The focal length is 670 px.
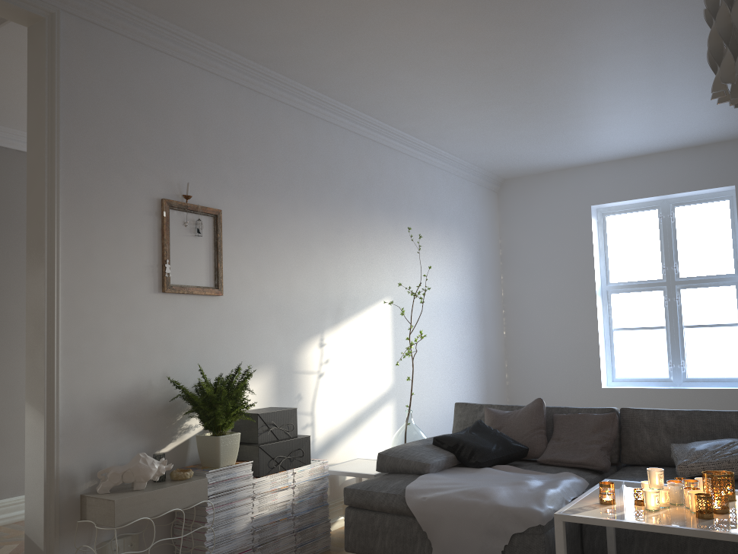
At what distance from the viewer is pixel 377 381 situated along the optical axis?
483cm

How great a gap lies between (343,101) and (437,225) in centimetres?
164

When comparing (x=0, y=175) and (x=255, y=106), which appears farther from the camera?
(x=0, y=175)

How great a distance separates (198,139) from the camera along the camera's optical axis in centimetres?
360

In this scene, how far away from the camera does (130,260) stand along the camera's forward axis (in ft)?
10.4

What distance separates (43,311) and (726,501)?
9.06 ft

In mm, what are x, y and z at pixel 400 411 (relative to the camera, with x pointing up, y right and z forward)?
(-1010, 237, 5055)

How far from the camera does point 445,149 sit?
575cm

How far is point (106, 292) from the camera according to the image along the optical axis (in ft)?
10.0

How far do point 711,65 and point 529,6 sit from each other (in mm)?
1732

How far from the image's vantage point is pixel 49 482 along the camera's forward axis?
9.01 ft

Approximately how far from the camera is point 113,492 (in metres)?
2.78

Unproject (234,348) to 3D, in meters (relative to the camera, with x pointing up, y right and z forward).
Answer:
(-0.39, -0.74, 3.68)

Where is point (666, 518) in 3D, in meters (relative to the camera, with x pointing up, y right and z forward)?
(-0.86, 1.06, 2.40)

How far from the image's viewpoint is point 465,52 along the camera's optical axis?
3.86 meters

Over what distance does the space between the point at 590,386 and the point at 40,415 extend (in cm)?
495

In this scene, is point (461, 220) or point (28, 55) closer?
point (28, 55)

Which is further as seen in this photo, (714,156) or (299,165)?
(714,156)

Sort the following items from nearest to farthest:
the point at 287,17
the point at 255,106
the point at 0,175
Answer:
the point at 287,17
the point at 255,106
the point at 0,175

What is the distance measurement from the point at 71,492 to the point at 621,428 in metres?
2.98

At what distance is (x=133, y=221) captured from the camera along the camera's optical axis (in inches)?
126

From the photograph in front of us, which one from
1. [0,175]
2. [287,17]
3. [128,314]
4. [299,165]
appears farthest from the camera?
[0,175]

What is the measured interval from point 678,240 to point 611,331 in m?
1.03
